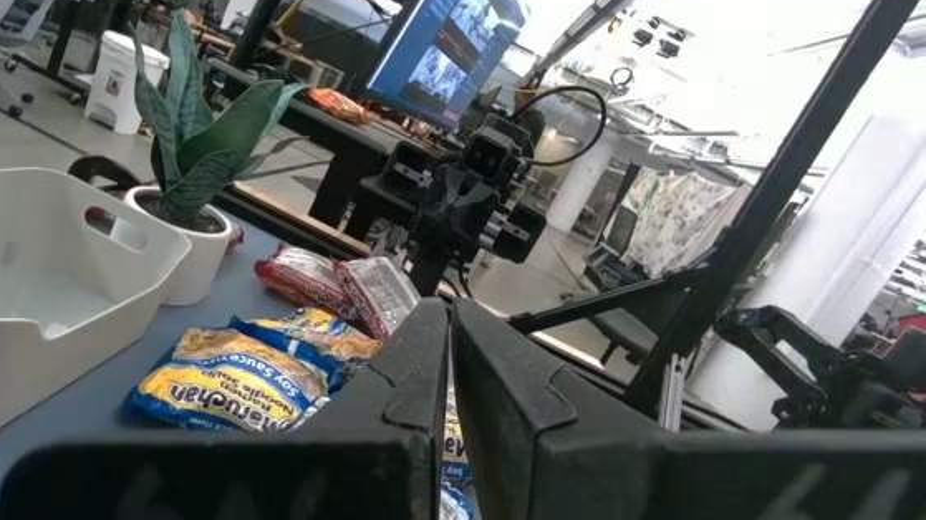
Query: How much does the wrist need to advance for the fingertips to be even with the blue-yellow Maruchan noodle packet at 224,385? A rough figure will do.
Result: ~20 centimeters
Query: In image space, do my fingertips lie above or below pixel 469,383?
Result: above
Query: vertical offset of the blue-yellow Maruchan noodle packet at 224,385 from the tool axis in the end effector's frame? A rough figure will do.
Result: 17 centimeters down
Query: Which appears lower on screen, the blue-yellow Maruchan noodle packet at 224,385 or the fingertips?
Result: the blue-yellow Maruchan noodle packet at 224,385
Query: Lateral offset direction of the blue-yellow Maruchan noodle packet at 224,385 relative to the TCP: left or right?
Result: left
